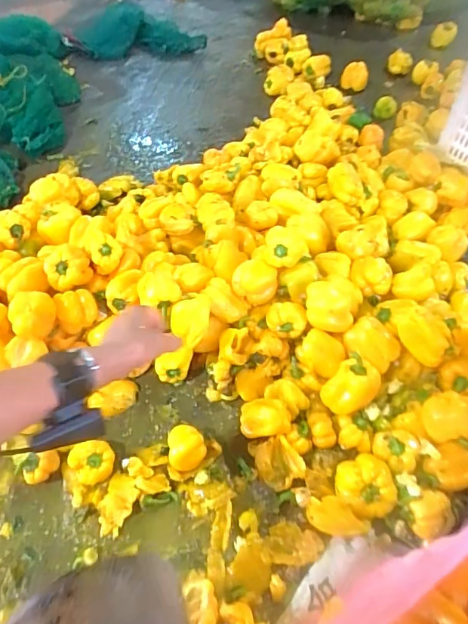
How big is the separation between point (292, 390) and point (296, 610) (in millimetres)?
323

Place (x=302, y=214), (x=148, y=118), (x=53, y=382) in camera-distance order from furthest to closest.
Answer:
(x=148, y=118) → (x=302, y=214) → (x=53, y=382)

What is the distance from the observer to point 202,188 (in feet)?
3.701

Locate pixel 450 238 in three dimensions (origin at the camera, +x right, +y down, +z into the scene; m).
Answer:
(0.511, -0.174, 1.047)

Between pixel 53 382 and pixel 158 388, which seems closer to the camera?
pixel 53 382

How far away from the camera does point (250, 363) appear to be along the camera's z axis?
2.646ft

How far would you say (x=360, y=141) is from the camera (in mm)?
1420

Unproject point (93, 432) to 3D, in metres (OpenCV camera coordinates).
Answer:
(-0.141, 0.121, 0.444)

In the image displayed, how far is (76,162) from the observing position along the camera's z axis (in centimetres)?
129.5

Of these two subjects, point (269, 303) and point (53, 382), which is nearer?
point (53, 382)

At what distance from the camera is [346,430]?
74.6 centimetres

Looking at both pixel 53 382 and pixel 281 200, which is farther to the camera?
pixel 281 200

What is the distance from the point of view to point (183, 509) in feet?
2.232

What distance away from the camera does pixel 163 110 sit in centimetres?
152.5

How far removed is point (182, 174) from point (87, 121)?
49.3cm

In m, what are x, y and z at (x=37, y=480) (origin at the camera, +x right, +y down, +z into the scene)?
(-0.308, 0.264, 0.695)

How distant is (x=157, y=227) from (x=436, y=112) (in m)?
1.083

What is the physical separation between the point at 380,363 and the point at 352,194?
49.7 cm

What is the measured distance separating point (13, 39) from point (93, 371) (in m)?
1.727

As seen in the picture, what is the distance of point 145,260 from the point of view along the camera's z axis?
2.816 feet

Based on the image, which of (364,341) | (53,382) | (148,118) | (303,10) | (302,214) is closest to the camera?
(53,382)

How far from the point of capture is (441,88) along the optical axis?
171.1 centimetres

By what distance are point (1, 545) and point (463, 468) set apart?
2.328 feet
